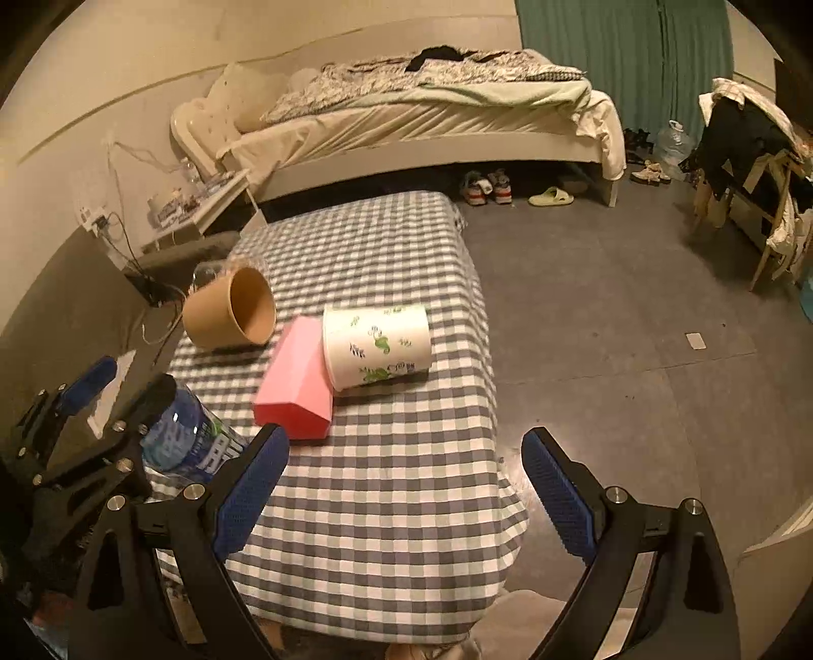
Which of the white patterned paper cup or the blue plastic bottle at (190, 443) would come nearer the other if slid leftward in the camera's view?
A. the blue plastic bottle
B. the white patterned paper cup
B
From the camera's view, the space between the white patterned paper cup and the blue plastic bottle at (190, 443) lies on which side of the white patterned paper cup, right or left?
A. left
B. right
A
